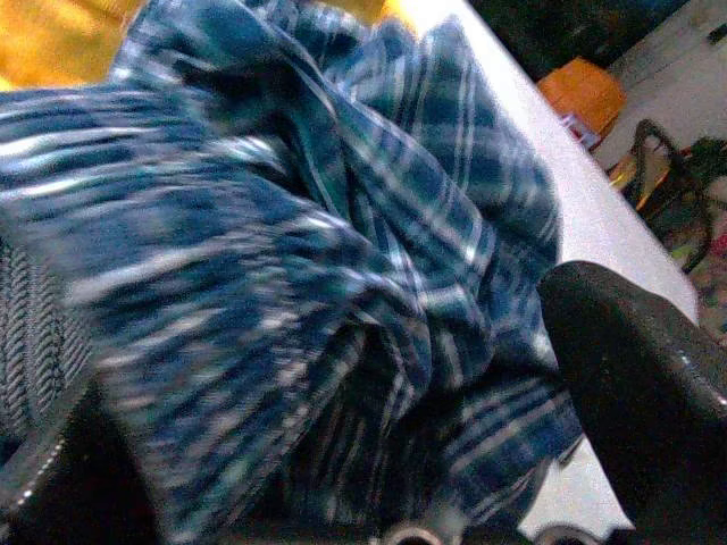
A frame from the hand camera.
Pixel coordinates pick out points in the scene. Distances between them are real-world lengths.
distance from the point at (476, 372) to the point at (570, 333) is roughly 1.5 in
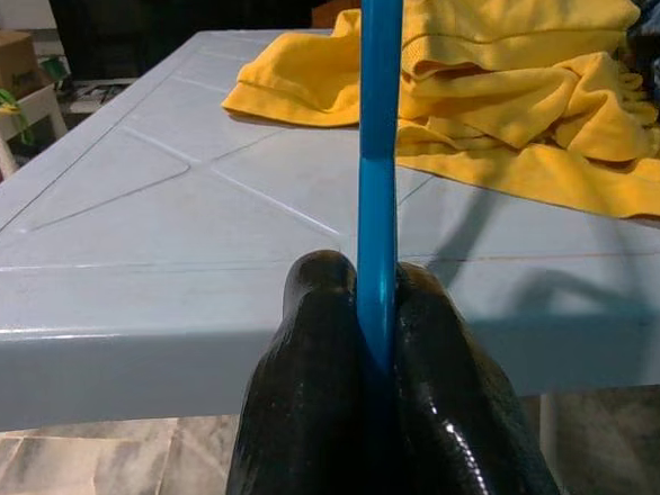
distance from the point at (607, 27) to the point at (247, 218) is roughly 9.1 in
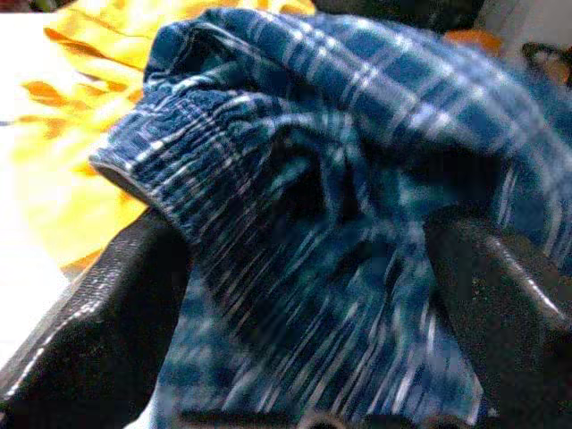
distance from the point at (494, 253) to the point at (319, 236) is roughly 2.0 in
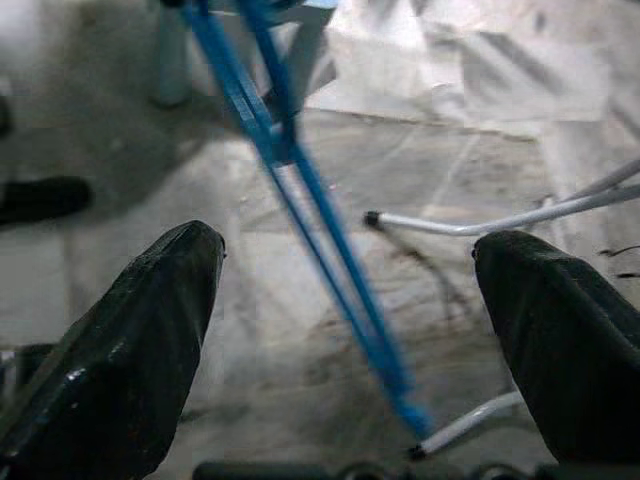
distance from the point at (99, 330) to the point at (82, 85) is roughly 36.9 in
